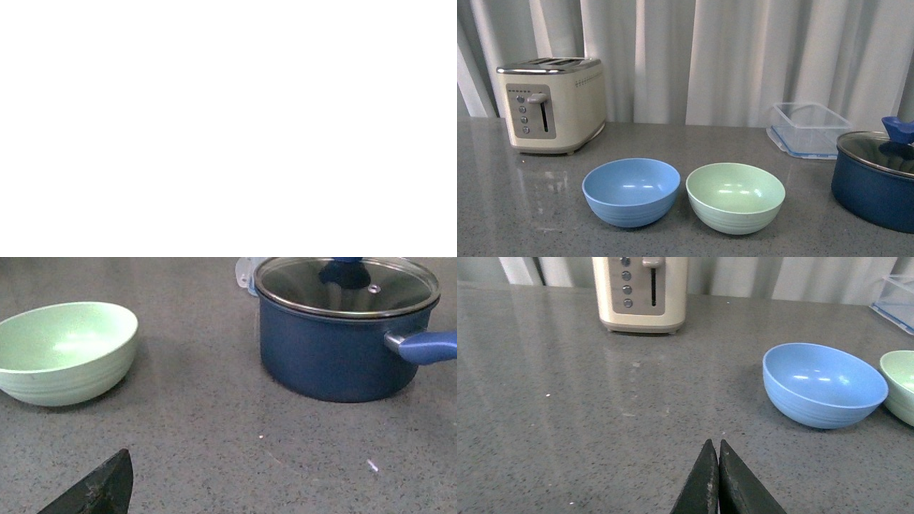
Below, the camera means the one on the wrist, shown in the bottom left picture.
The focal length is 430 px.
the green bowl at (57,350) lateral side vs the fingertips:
left
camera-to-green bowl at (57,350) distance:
436 mm
